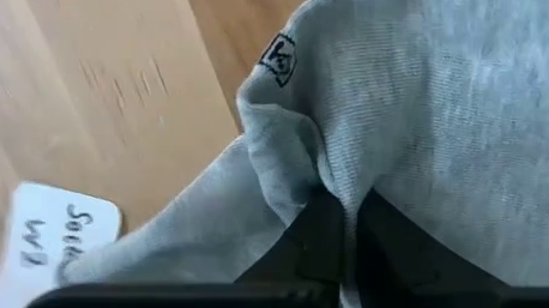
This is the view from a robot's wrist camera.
nearest to cam (the grey cloth located at (315, 175)|the white paper tag located at (52, 242)) = The grey cloth.
distance camera to the spot at (22, 19) = 5 inches.
the spot at (266, 84) depth = 4 inches.
depth of the spot at (512, 217) = 4 inches.
the spot at (489, 132) depth (from camera) = 4 inches.
